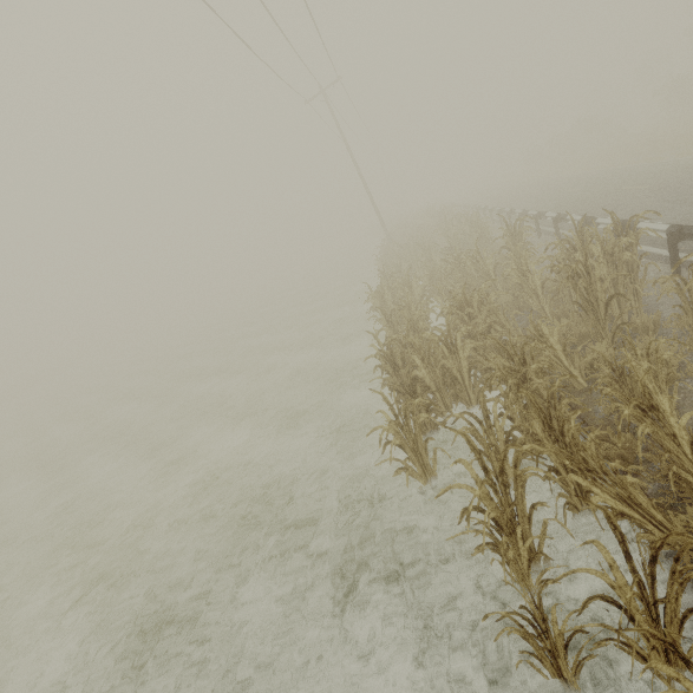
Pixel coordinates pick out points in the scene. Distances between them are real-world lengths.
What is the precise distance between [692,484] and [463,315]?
439 centimetres

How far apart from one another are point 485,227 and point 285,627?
13.5 metres

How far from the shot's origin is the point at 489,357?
670 cm

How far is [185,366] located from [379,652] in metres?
23.4

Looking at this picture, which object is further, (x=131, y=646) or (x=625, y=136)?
(x=625, y=136)

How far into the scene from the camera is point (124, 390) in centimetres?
2590

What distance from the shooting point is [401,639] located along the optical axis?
158 inches

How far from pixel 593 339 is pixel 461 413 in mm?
3758

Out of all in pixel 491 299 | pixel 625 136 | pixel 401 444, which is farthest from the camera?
pixel 625 136

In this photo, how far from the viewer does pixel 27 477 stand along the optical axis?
16.0m

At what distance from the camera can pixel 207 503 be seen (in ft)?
26.9

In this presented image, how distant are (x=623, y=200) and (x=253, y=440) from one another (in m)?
15.5

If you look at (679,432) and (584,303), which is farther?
(584,303)

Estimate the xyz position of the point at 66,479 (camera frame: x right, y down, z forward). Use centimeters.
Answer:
(-1017, 486, 1370)

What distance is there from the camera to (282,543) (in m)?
6.09

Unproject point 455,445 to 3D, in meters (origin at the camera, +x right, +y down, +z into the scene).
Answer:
(1.86, 1.70, 6.47)

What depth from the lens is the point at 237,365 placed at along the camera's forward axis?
18.9 meters

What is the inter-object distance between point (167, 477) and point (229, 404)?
3.84 metres

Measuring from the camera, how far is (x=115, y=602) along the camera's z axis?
256 inches

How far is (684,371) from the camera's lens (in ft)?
16.9

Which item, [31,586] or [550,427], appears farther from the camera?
[31,586]

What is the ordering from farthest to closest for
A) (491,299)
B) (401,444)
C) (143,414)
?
(143,414)
(491,299)
(401,444)

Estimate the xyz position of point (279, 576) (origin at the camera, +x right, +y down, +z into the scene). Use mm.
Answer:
(-983, 3360, 5499)
